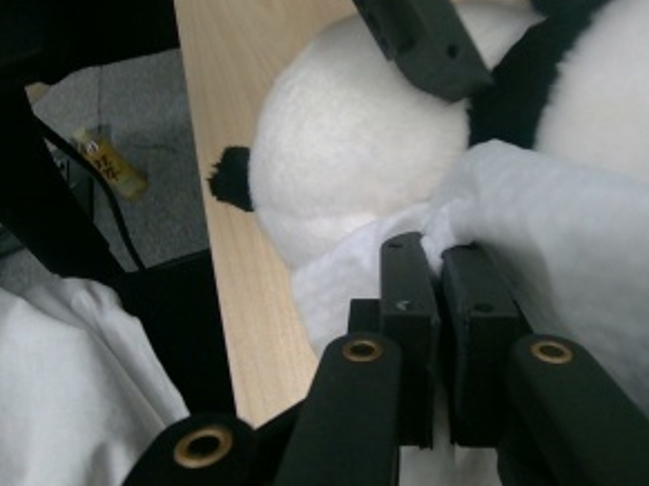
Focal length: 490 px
Estimate the camera's range to the white wipe at pixel (598,302). Measure in mm. Tell me briefly.
Answer: Along the camera's viewing axis, the white wipe at pixel (598,302) is 95 millimeters out.
Measure how far pixel (491,139) and the white wipe at pixel (598,302) are from each other. Measure in mm. Tell me briefly.
Answer: Pixel (491,139) and the white wipe at pixel (598,302) sit about 49 millimeters from each other.
How far back from the lens is pixel (357,275) (mm)? Tell me briefly.
Answer: Pixel (357,275) has a depth from the camera of 104 millimeters.
What is the distance between the camera and pixel (199,467) (mm)? Tell me briefly.
Answer: Pixel (199,467) has a depth from the camera of 53 millimeters.
How much extra distance from the camera does pixel (491,139) have compared with pixel (429,342) (mm)? Tell me briefly.
Answer: The extra depth of pixel (491,139) over pixel (429,342) is 48 millimeters.
Give me the range from the camera to pixel (471,103). Measure in mm. Tell me briefly.
Answer: In camera coordinates, pixel (471,103) has a depth of 126 millimeters.
What distance separates pixel (485,353) from the camera (mm)? Tell me briefly.
Answer: Pixel (485,353) lies at roughly 71 millimeters from the camera.
